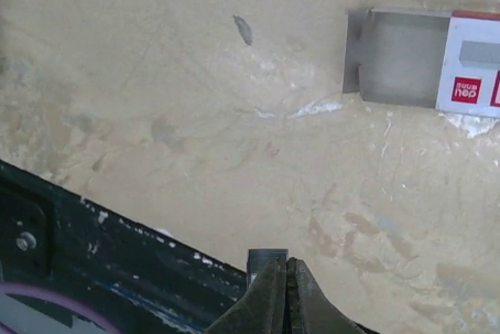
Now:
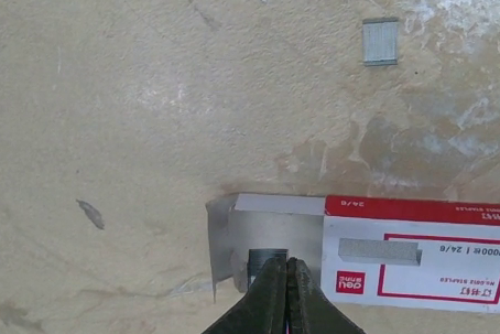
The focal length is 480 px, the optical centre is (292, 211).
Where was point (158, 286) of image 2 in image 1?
[288, 105]
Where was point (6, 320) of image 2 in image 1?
[156, 137]
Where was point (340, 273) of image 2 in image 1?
[458, 80]
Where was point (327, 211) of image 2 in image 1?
[454, 14]
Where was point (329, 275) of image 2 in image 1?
[447, 81]
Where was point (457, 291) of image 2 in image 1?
out of view
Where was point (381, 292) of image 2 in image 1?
[494, 102]
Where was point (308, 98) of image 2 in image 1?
out of view
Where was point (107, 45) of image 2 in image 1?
out of view
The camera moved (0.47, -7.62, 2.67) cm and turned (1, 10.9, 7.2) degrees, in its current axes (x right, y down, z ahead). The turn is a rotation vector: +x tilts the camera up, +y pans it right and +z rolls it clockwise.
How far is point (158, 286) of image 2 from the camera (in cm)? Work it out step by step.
Same point in image 1: (288, 105)
Lens distortion: small
Corrected for the turn = (288, 105) rotated by (-1, -10.9, -7.2) degrees = (183, 119)
Shift in y = 119 − 286 = -167 px
Pixels from centre = 119 − 211 = -92 px
Depth = (focal length × move down − pixels from centre × move ahead) ÷ shift = (480 × (-7.62) − (-92) × 2.67) ÷ (-167) = (-3657.6 − (-245.64)) ÷ (-167) = -3411.96 ÷ (-167) = 20.4 cm
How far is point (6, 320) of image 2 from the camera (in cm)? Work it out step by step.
Same point in image 1: (156, 137)
Lens distortion: small
Corrected for the turn = (156, 137) rotated by (-1, -10.9, -7.2) degrees = (42, 165)
Shift in y = 165 − 320 = -155 px
Pixels from centre = 165 − 211 = -46 px
Depth = (focal length × move down − pixels from centre × move ahead) ÷ shift = (480 × (-7.62) − (-46) × 2.67) ÷ (-155) = (-3657.6 − (-122.82)) ÷ (-155) = -3534.78 ÷ (-155) = 22.8 cm
